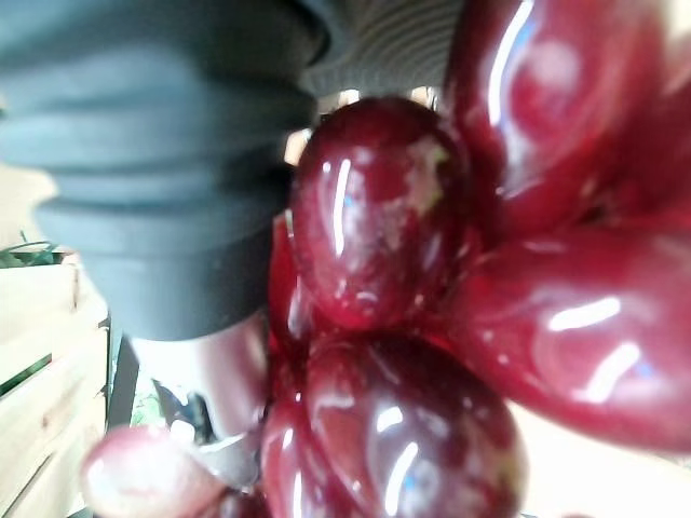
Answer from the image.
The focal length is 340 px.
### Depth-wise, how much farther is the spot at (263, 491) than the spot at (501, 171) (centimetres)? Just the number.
2.9

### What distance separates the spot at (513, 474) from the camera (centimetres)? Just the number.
6.4

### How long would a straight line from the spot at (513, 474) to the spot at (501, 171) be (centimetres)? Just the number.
5.6

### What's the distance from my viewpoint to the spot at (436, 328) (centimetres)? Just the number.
7.2

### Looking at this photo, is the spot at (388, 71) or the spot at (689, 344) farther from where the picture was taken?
spot at (388, 71)

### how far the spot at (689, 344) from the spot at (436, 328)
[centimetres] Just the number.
3.7

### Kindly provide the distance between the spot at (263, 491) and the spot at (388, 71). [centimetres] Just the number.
10.9

